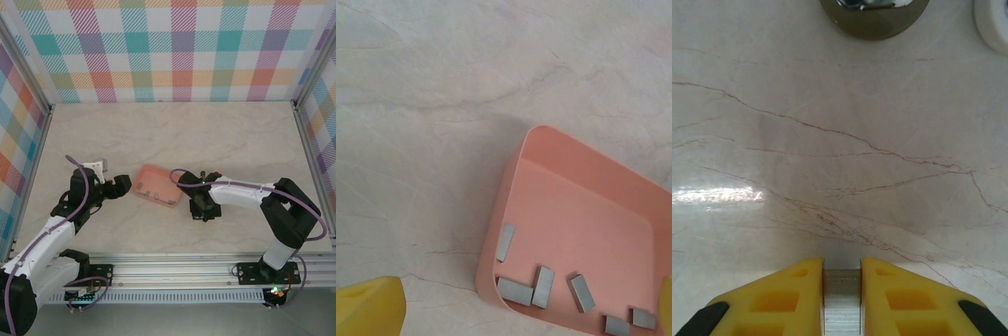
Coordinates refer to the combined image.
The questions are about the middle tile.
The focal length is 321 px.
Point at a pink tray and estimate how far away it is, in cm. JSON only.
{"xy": [615, 167], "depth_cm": 26.1}
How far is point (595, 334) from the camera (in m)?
0.237
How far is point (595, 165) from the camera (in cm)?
26.2
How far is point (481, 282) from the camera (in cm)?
19.5
